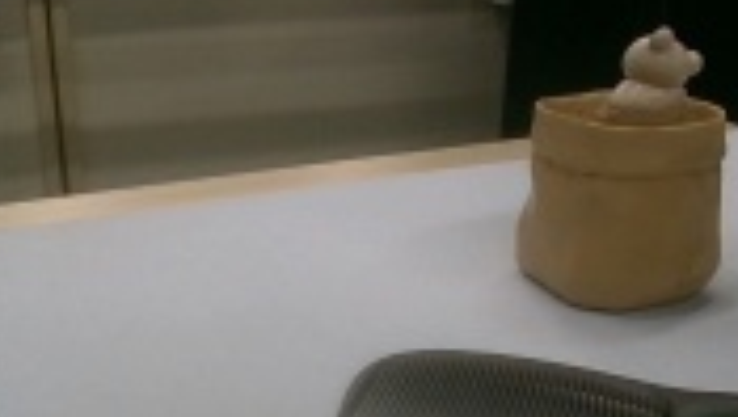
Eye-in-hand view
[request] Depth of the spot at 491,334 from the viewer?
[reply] Roughly 14.0 inches.
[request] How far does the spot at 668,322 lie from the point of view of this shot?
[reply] Its depth is about 14.7 inches.
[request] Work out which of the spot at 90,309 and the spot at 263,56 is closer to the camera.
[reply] The spot at 90,309 is nearer.
